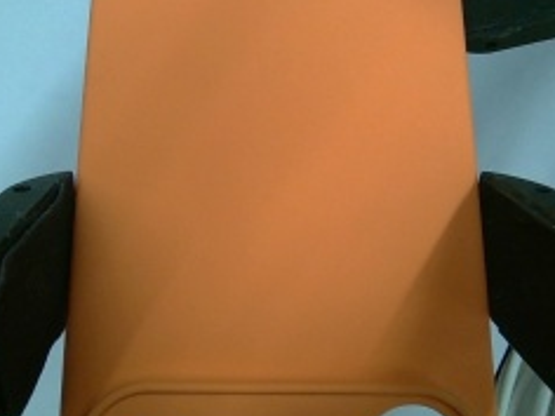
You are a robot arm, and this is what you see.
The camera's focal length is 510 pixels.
Question: Compare the depth of the spot at <483, 95> and the matte orange silicone phone case located at <273, 156>; which is closer to the camera? Reply in plain English.
Answer: In the depth comparison of the spot at <483, 95> and the matte orange silicone phone case located at <273, 156>, the closer one is the matte orange silicone phone case located at <273, 156>.

Question: Depth to the spot at <114, 231>, please. Reply in plain English.
Answer: In camera coordinates, the spot at <114, 231> has a depth of 8.9 cm.

Question: Range to the spot at <509, 233>? Reply in plain English.
Answer: The distance between the lens and the spot at <509, 233> is 8.8 cm.

Question: What is the distance between the camera and the spot at <118, 269>? Reply in plain English.
Answer: The distance from the camera to the spot at <118, 269> is 8.8 cm.

Question: Distance between the spot at <483, 95> and the matte orange silicone phone case located at <273, 156> please
Reply in plain English.
Answer: The distance separating the spot at <483, 95> and the matte orange silicone phone case located at <273, 156> is roughly 19.1 cm.

Question: Please determine how far apart the spot at <417, 370> and the spot at <114, 391> are. Reply in plain English.
Answer: The distance of the spot at <417, 370> from the spot at <114, 391> is about 5.2 cm.

Question: Estimate the distance between the camera and the spot at <114, 391>. Reply in plain English.
Answer: The spot at <114, 391> is at a depth of 8.4 cm.

Question: Estimate, in the real 3D scene, the distance from the spot at <114, 231> to the spot at <165, 191>. Reply in plain English.
Answer: The actual distance between the spot at <114, 231> and the spot at <165, 191> is close to 1.2 cm.

